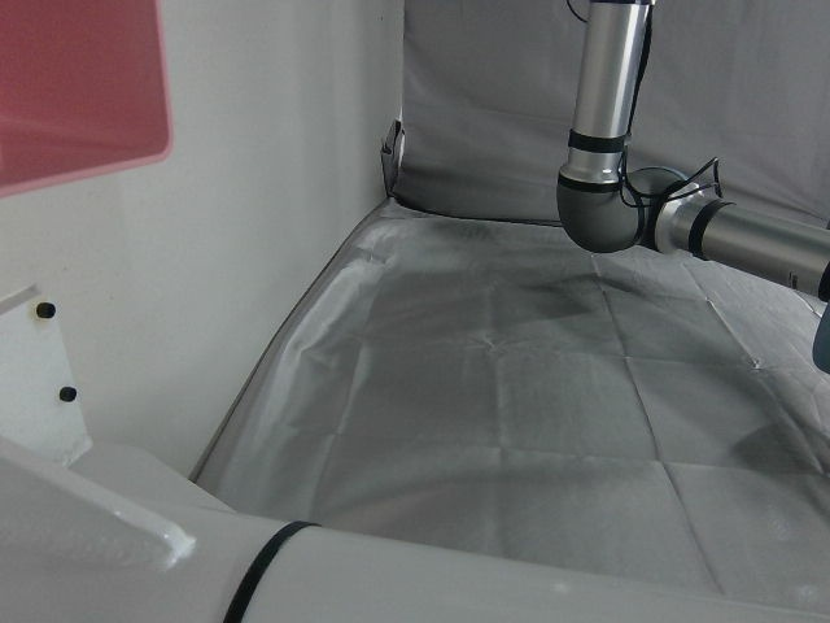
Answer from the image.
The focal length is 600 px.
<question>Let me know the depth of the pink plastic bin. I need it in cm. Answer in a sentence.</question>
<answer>The pink plastic bin is at a depth of 31.7 cm.</answer>
